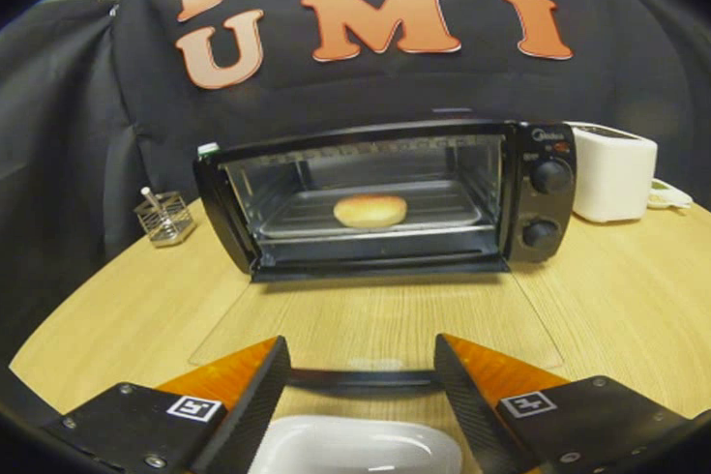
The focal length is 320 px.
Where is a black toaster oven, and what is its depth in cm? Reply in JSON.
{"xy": [545, 195], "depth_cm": 25.0}
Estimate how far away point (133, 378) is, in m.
0.230
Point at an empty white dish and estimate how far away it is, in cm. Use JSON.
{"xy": [353, 463], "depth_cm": 15.4}
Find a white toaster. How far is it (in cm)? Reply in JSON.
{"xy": [612, 172], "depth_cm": 33.3}
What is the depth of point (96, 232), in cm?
74.5
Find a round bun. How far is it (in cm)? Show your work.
Location: (370, 211)
Edges: (333, 211), (406, 211)
Size in pixels = 406 - 333 = 73 px
Real size ~ 7.2 cm
Depth = focal length * real size / size in pixels = 320 * 7.2 / 73 = 31.6 cm
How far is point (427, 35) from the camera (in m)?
0.586
